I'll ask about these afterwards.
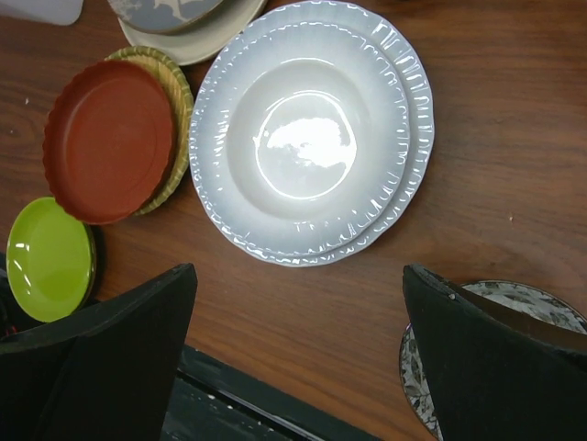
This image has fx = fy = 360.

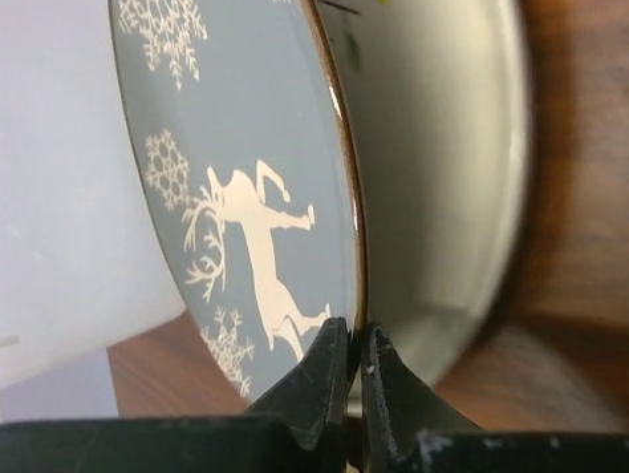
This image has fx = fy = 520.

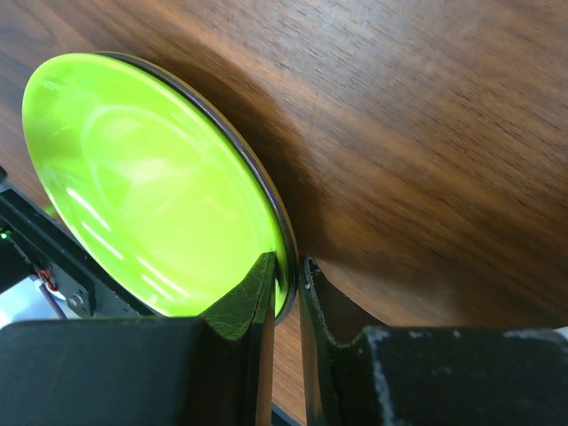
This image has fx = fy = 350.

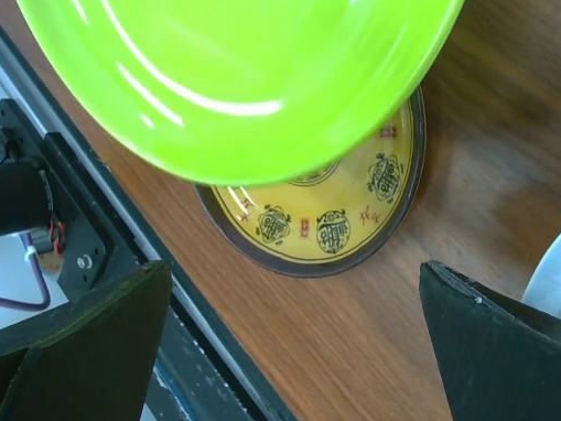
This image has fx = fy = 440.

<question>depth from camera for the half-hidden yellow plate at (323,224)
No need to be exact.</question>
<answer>Approx. 23 centimetres</answer>
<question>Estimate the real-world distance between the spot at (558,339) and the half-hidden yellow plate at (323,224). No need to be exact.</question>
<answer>Approx. 16 centimetres</answer>
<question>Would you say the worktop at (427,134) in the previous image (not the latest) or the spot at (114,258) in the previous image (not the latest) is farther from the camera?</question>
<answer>The spot at (114,258) in the previous image (not the latest)</answer>
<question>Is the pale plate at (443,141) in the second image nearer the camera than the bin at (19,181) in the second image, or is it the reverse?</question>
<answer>The pale plate</answer>
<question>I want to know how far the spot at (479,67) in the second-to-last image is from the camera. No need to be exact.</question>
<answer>Approx. 9 centimetres</answer>
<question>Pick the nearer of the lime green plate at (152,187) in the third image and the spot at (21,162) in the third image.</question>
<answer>The lime green plate at (152,187) in the third image</answer>
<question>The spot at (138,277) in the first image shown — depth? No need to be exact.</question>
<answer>Approx. 41 centimetres</answer>
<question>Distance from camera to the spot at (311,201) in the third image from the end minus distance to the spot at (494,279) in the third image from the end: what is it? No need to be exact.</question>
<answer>Approx. 3 centimetres</answer>
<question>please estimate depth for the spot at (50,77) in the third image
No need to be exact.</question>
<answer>Approx. 14 centimetres</answer>
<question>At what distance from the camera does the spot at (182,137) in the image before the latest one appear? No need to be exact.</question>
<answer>Approx. 14 centimetres</answer>
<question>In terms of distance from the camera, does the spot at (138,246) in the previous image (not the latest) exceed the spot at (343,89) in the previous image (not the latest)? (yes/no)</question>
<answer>Yes</answer>
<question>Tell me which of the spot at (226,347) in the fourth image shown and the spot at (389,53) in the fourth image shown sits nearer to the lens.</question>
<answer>The spot at (389,53) in the fourth image shown</answer>
